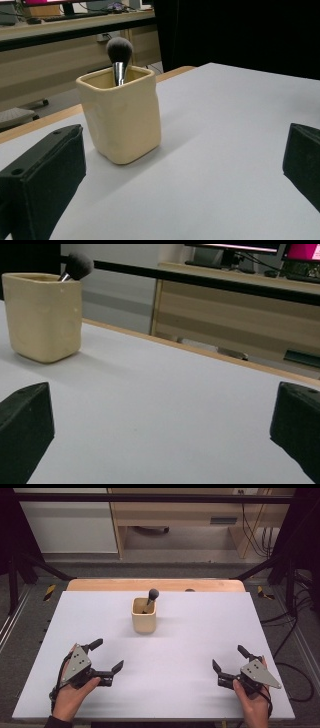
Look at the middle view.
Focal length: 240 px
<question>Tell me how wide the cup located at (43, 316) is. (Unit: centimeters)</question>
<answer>9.7 centimeters.</answer>
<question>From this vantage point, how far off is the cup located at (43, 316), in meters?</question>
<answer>0.301 meters.</answer>
